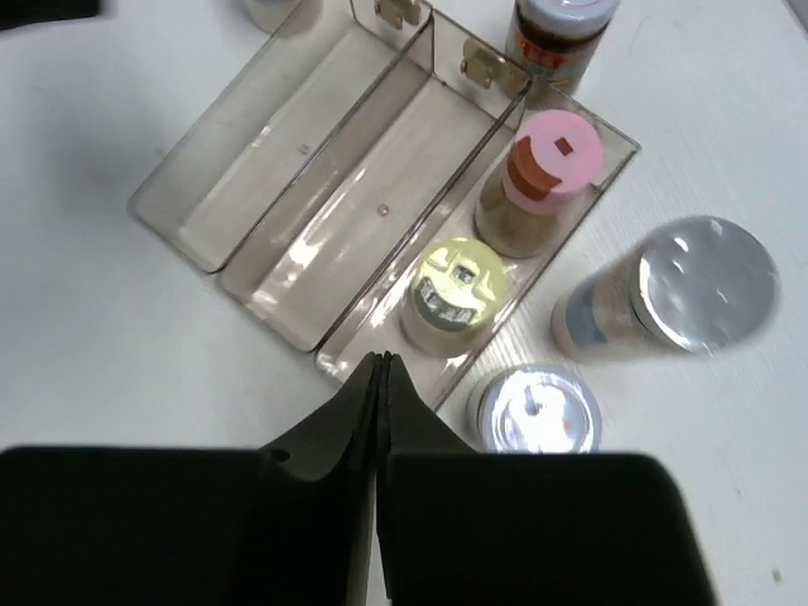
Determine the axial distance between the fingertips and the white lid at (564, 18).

9 inches.

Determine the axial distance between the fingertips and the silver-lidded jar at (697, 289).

2 inches.

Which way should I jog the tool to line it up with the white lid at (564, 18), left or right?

Should be right.

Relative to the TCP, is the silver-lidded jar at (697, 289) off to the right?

Yes.

